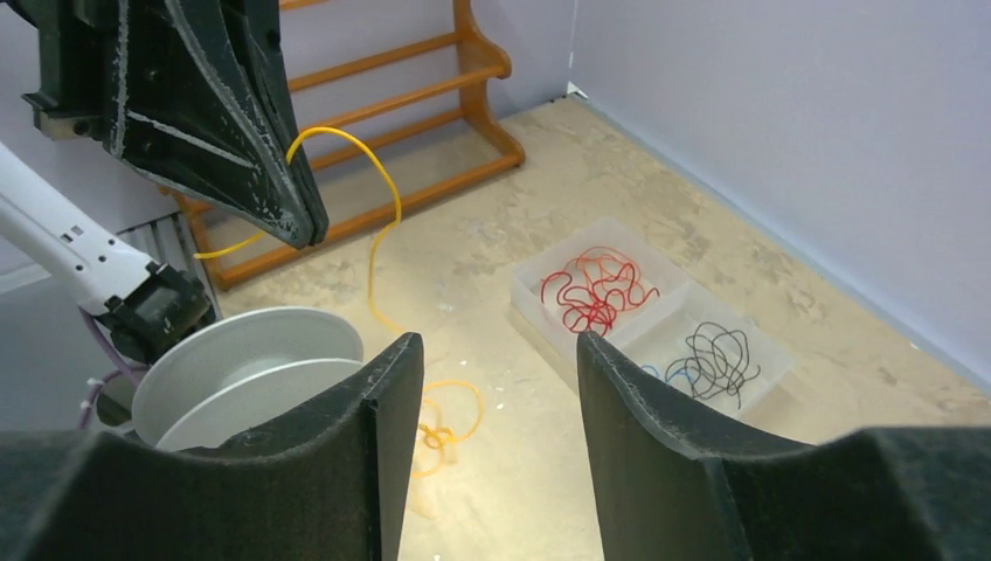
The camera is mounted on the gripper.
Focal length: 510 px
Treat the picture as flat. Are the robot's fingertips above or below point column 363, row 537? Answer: Above.
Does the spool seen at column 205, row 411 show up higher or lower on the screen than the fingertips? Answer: Lower.
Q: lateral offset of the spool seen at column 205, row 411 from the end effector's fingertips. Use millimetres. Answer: Left: 212 mm.
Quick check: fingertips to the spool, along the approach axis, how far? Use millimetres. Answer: About 74 mm.
